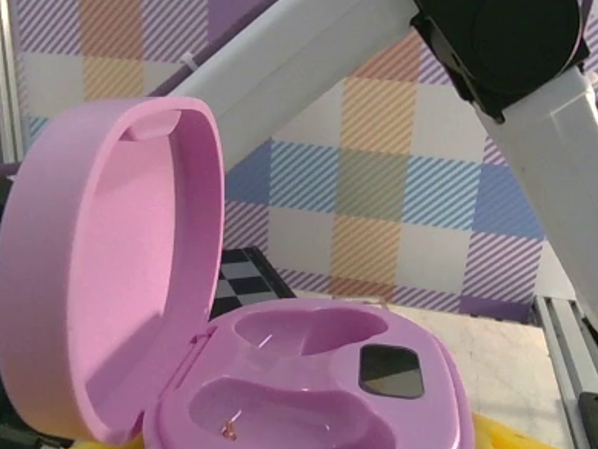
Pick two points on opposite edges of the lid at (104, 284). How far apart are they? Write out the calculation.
Actual size: about 3.8 cm
Opposite edges: (84, 437), (128, 101)
Size in the image = sqrt((128 - 84)^2 + (437 - 101)^2) = 339 px
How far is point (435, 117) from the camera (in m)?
0.722
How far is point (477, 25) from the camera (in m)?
0.300
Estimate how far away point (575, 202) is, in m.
0.353
